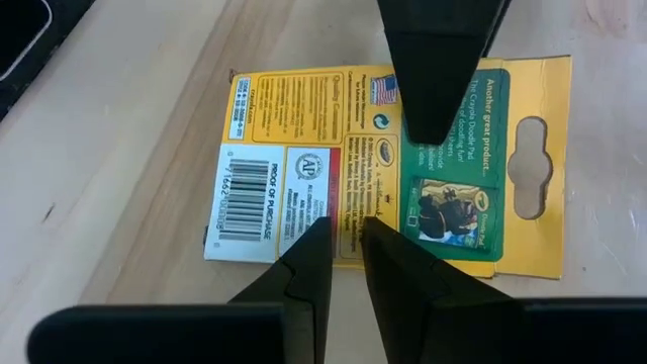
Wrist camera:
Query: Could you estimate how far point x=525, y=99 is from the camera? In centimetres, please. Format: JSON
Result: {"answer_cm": 10.3}
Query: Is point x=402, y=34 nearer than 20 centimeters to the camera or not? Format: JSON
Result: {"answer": true}
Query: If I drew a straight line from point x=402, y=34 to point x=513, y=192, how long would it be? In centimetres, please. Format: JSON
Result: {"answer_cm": 5.8}
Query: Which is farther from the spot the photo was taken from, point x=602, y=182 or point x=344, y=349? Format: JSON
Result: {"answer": "point x=602, y=182"}
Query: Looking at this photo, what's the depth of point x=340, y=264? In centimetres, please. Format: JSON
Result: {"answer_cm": 10.3}
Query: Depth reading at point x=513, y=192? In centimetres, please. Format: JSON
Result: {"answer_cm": 10.2}
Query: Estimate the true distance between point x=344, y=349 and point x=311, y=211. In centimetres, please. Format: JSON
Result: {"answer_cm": 4.3}
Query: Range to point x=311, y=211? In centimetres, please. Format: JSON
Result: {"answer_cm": 10.6}
